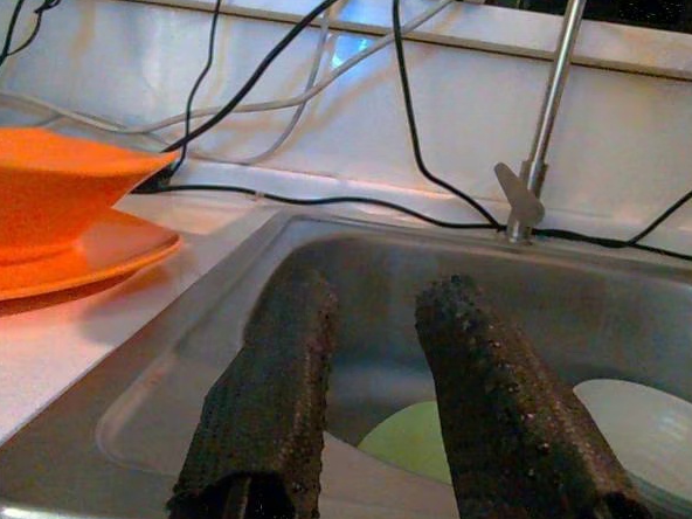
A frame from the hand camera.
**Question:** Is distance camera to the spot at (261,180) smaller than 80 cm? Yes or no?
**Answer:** yes

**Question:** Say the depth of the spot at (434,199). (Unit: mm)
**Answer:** From the viewpoint of this photo, the spot at (434,199) is 562 mm away.

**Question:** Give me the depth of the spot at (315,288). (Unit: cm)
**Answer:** The z-distance from the camera to the spot at (315,288) is 9.5 cm.

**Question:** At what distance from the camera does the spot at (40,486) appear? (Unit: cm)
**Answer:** In this image, the depth of the spot at (40,486) is roughly 11.5 cm.

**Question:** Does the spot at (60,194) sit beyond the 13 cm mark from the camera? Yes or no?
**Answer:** yes

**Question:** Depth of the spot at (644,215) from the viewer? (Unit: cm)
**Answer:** The distance from the camera to the spot at (644,215) is 57.4 cm.

